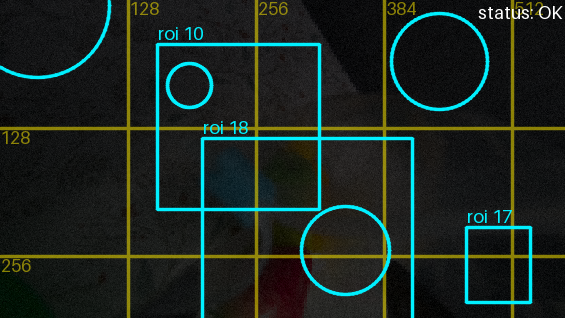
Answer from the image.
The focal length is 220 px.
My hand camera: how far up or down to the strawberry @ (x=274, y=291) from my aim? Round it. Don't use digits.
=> Down: four centimetres.
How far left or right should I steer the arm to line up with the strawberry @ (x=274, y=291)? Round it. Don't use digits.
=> Left: one centimetre.
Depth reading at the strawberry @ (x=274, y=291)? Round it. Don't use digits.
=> Twelve centimetres.
